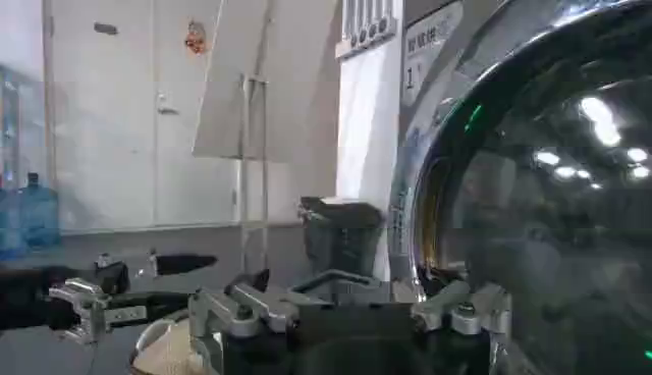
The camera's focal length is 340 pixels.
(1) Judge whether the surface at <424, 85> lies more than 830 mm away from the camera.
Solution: no
